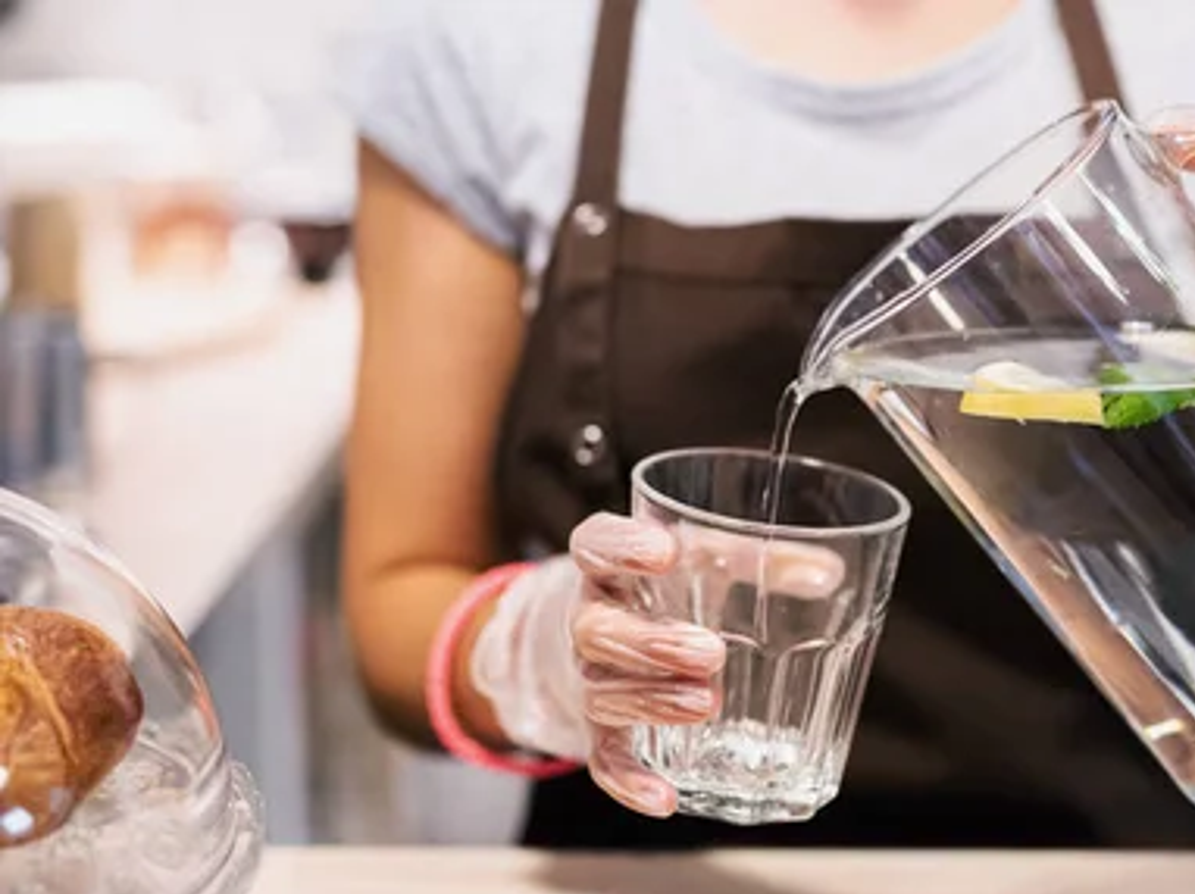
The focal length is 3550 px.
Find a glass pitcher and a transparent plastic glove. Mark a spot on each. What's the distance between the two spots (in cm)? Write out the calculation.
Glass pitcher: pixel (1168, 473), depth ≈ 106.9 cm
Transparent plastic glove: pixel (624, 642), depth ≈ 110.8 cm
Difference in the image plane ≈ 17.5 cm
Depth difference = 110.8 - 106.9 = 3.9 cm
Distance = √(difference in the image plane² + depth difference²) = √(17.5² + 3.9²) = 17.9 cm
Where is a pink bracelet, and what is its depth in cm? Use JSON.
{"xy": [448, 673], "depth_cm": 132.2}
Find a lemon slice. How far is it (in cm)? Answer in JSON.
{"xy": [1027, 398], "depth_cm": 105.4}
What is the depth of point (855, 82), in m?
1.44
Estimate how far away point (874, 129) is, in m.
1.44
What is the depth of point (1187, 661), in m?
1.10
